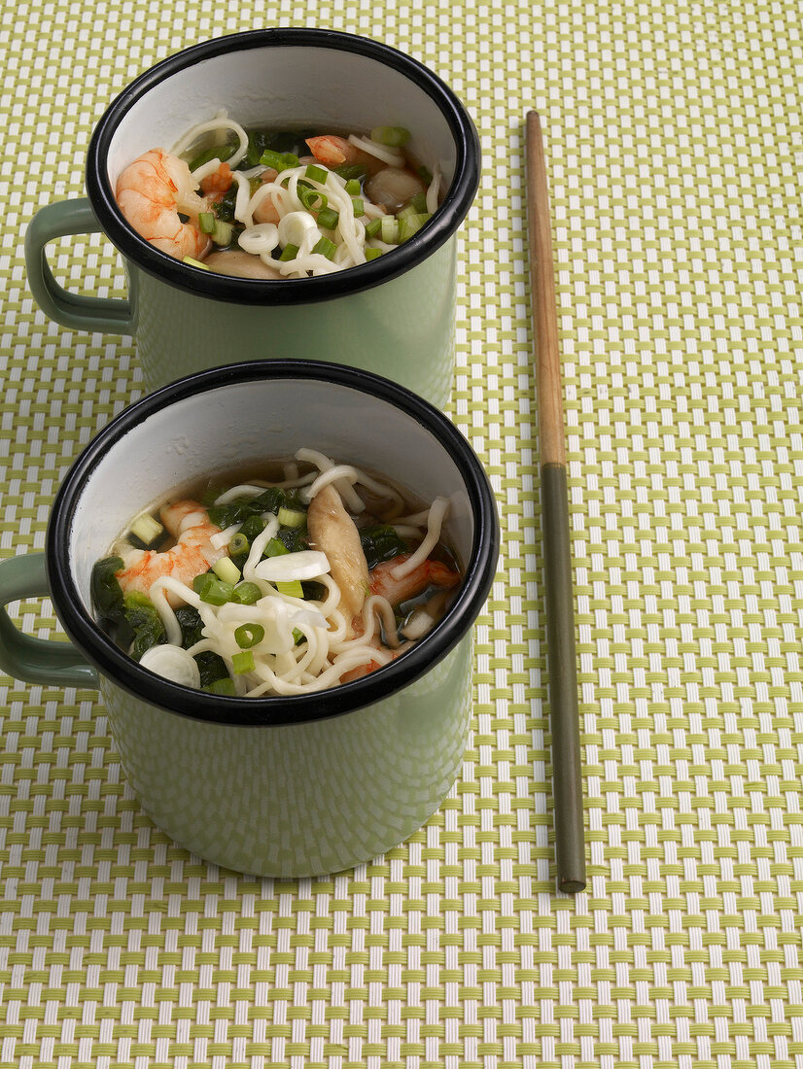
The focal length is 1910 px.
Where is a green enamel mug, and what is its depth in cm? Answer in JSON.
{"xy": [276, 311], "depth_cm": 40.3}
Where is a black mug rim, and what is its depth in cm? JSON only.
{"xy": [296, 703], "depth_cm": 34.3}
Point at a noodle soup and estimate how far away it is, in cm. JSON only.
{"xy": [278, 580], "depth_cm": 38.7}
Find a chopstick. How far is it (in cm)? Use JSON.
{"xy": [553, 534], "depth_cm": 44.4}
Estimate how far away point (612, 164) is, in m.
0.53
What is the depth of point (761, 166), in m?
0.53
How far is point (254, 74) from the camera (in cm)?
46.3
